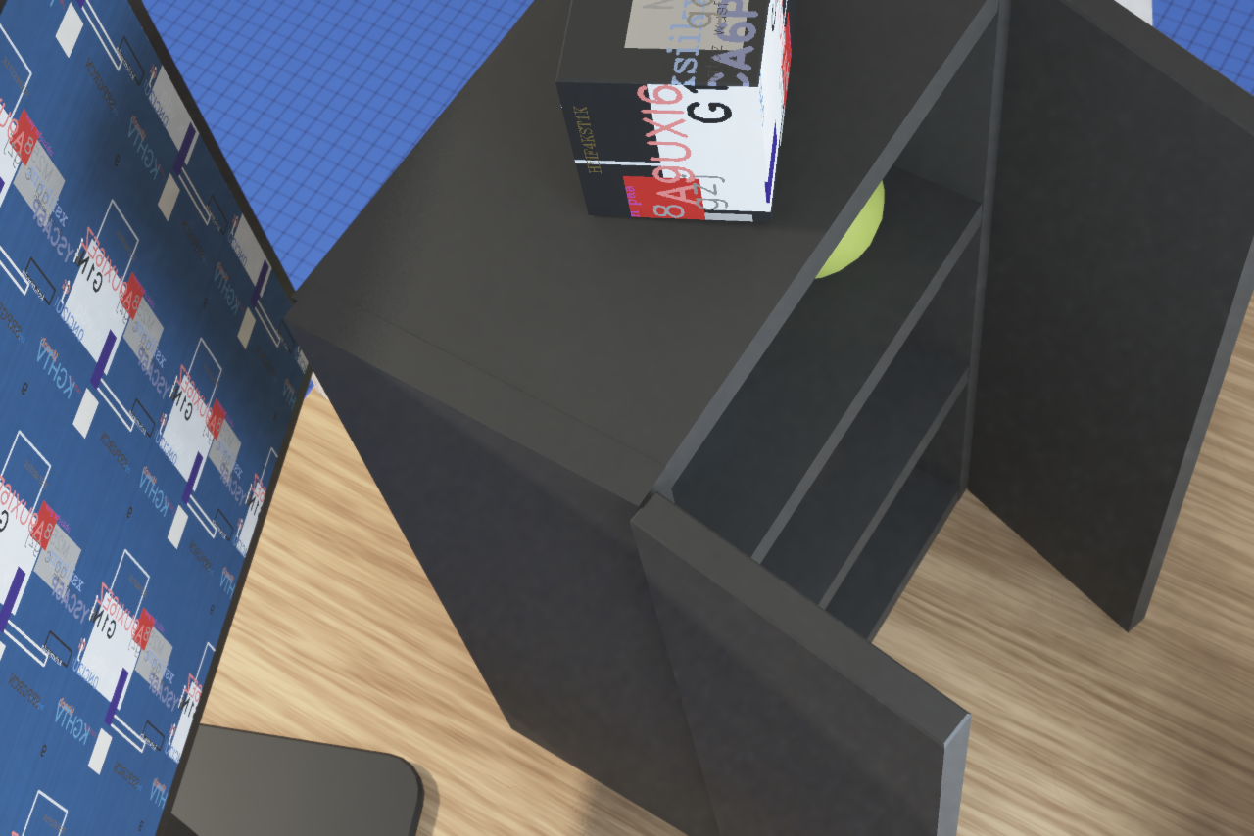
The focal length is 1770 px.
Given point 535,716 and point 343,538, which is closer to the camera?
point 535,716

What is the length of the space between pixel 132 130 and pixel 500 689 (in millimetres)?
368

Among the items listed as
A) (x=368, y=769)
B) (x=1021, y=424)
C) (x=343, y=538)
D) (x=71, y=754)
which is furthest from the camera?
(x=343, y=538)

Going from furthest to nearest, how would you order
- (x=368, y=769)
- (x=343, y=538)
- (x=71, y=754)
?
(x=343, y=538)
(x=368, y=769)
(x=71, y=754)

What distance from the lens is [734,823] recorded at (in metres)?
0.87

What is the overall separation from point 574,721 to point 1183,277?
0.39 meters

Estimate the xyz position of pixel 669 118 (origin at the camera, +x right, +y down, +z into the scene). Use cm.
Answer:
(1.4, -10.0, 59.4)

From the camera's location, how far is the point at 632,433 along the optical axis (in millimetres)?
605

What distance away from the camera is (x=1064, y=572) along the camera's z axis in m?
1.03

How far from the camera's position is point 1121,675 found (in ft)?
3.31

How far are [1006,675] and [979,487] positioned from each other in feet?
0.37

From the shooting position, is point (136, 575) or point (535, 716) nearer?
point (136, 575)

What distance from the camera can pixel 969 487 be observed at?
3.509 feet

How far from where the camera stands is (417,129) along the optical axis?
218.5 centimetres

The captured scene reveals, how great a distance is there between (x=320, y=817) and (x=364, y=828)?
0.03 meters

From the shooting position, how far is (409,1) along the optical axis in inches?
90.17

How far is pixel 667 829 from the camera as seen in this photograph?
999mm

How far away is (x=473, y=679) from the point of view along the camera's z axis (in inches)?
41.67

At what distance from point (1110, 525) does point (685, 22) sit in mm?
466

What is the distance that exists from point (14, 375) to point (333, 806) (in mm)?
410

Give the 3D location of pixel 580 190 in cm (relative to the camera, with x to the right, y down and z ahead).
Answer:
(-1.7, -8.5, 65.8)

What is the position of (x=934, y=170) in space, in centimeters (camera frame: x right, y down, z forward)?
(14.0, -11.3, 80.8)

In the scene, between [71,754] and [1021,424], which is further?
[1021,424]
